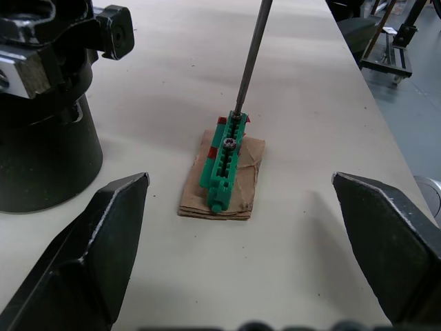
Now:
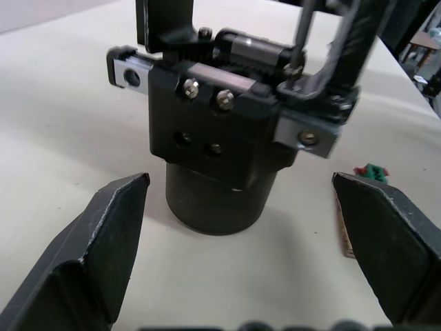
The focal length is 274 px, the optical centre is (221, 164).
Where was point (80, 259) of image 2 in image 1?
on the gripper
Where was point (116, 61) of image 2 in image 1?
moved
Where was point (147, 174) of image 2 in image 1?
on the gripper
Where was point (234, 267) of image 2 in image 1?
[20, 248]
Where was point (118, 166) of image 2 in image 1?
out of view
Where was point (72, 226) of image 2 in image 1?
on the gripper
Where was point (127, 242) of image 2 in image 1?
on the gripper
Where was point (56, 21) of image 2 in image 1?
out of view
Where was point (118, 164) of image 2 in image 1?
out of view
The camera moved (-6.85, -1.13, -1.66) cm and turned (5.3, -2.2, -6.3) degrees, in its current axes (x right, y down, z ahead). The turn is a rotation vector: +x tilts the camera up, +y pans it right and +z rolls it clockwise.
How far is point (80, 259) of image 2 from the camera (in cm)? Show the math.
Match in image 1: it moves with the camera, so can't triangulate
Estimated depth ≈ 5.5 cm
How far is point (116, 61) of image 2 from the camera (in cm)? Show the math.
Match in image 1: it moved, so can't triangulate
Estimated depth ≈ 8.7 cm
